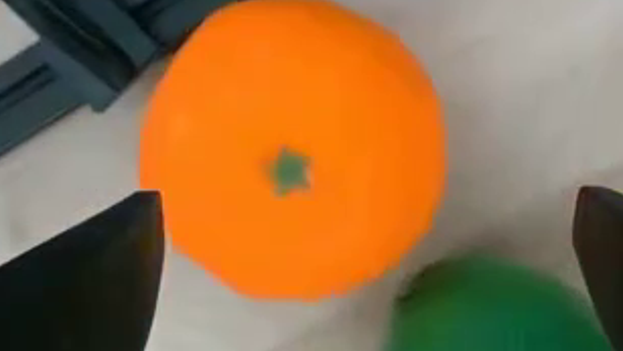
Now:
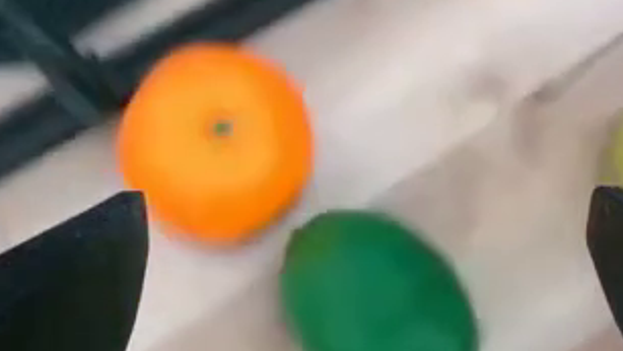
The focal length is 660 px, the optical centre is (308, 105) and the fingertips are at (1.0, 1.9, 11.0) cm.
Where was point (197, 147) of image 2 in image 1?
[252, 194]
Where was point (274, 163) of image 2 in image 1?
[374, 224]
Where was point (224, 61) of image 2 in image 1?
[294, 39]
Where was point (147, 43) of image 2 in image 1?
out of view
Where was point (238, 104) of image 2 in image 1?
[318, 125]
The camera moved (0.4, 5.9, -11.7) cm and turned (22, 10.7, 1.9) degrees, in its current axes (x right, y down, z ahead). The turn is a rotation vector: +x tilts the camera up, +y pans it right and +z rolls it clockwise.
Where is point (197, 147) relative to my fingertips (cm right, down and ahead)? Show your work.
In image 1: (252, 194)
Lens distortion: small
Corrected for the turn = (252, 194) rotated by (-22, -10.7, -1.9) degrees = (113, 496)
Parallax in y = 496 - 147 = 349 px
Pixels from centre = 496 - 105 = 391 px
Depth = (focal length * move down - pixels from centre * move ahead) / parallax = (660 * 5.9 - 391 * (-11.7)) / 349 = (3894 - (-4574.7)) / 349 = 8468.7 / 349 = 24.3 cm
Right of the camera = (x - centre x) * depth / focal length = (197 - 308) * 24.3 / 660 = -4.1 cm
Down from the camera = (y - centre y) * depth / focal length = (147 - 105) * 24.3 / 660 = 1.5 cm
Offset = (right, down, depth) - fingertips = (-4.1, 1.5, 24.3) - (1.0, 1.9, 11.0) = (-5.1, -0.4, 13.3) cm
Between the fingers? no
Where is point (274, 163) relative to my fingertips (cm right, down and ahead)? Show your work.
In image 1: (374, 224)
Lens distortion: small
Corrected for the turn = (374, 224) rotated by (-22, -10.7, -1.9) degrees = (259, 520)
Parallax in y = 520 - 163 = 357 px
Pixels from centre = 520 - 105 = 415 px
Depth = (focal length * move down - pixels from centre * move ahead) / parallax = (660 * 5.9 - 415 * (-11.7)) / 357 = (3894 - (-4855.5)) / 357 = 8749.5 / 357 = 24.5 cm
Right of the camera = (x - centre x) * depth / focal length = (274 - 308) * 24.5 / 660 = -1.3 cm
Down from the camera = (y - centre y) * depth / focal length = (163 - 105) * 24.5 / 660 = 2.2 cm
Offset = (right, down, depth) - fingertips = (-1.3, 2.2, 24.5) - (1.0, 1.9, 11.0) = (-2.3, 0.3, 13.5) cm
Between the fingers? no
